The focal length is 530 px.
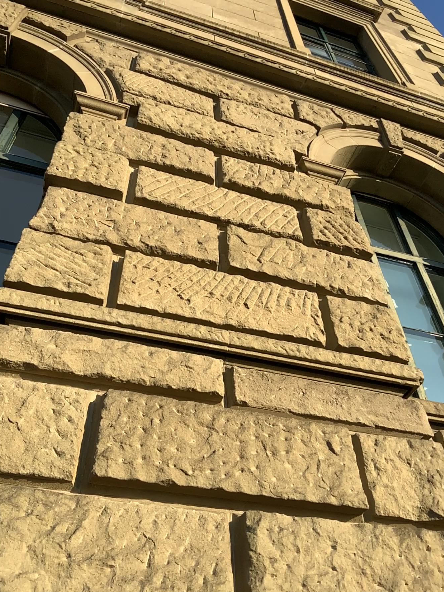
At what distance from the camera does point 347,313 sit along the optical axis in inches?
135

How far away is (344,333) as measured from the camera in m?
3.27

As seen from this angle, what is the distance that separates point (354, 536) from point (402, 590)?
0.27m

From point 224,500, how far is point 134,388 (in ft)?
2.14

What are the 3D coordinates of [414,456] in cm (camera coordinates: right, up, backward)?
(101, -84, -277)

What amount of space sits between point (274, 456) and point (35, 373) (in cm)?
118

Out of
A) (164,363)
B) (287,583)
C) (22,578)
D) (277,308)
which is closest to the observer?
(22,578)

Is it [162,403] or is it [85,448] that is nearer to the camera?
[85,448]

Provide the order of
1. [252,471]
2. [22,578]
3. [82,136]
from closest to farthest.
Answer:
[22,578] < [252,471] < [82,136]

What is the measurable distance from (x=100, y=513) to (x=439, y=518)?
1.61 meters

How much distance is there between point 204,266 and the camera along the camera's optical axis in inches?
131

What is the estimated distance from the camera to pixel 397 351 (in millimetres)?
3283

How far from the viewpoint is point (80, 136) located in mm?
3974

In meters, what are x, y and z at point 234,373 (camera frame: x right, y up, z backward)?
(0.07, -0.42, -2.85)

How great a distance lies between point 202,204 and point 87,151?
90cm

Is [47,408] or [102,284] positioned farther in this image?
[102,284]

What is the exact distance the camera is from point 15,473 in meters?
2.12

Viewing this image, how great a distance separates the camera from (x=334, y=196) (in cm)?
444

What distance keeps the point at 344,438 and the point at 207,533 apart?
903 mm

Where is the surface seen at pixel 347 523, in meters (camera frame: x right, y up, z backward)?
(0.55, -1.01, -2.34)

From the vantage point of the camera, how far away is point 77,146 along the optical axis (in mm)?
3836

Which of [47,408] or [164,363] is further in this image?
[164,363]

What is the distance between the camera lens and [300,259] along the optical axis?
3693 mm
